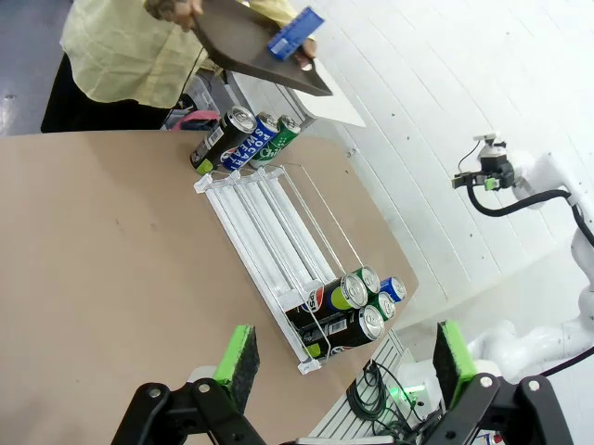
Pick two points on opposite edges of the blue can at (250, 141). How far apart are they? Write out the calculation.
True span ~ 13.1 cm
Edge pixels: (226, 168), (273, 117)
Span in pixels = sqrt((273 - 226)**2 + (168 - 117)**2) = 69 px
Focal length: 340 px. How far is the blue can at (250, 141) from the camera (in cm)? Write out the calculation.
Distance from the camera = focal length * true span / span in pixels = 340 * 13.1 / 69 = 64.6 cm
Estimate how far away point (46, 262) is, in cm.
32.7
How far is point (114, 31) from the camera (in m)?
0.51
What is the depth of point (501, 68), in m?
1.49
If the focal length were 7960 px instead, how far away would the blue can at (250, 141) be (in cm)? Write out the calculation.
Distance from the camera = focal length * true span / span in pixels = 7960 * 13.1 / 69 = 1511.2 cm
